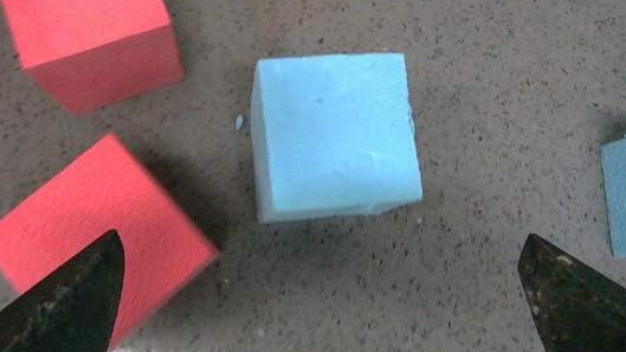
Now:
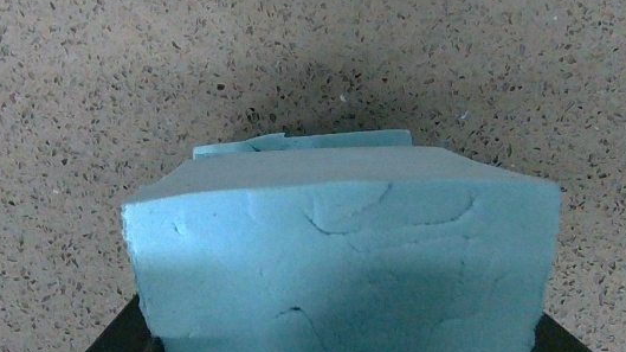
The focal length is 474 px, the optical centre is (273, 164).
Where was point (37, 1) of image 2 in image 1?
[466, 23]
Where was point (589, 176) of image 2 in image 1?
out of view
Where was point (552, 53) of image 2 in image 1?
out of view
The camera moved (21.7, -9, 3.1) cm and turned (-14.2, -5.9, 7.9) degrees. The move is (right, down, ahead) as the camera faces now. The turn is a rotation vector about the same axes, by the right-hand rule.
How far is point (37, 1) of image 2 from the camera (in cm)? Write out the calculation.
Match in image 1: (466, 23)
Lens distortion: small
Without the rotation = (466, 23) rotated by (14.2, 5.9, -7.9) degrees = (520, -165)
Shift in x = 520 - 37 = 483 px
Pixels from centre = 520 - 273 = 247 px
Depth = (focal length * move right - pixels from centre * move ahead) / shift = (474 * 21.7 - 247 * 3.1) / 483 = (10285.8 - 765.7) / 483 = 9520.1 / 483 = 19.7 cm
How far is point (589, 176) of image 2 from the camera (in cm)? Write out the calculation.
Match in image 1: out of view, so can't triangulate
Depth by eye: about 19.0 cm
